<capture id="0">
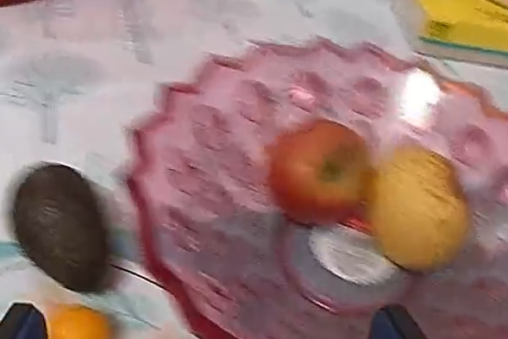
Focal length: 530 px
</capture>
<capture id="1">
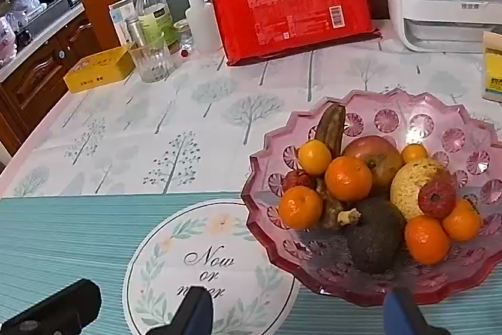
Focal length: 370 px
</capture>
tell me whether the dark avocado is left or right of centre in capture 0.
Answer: left
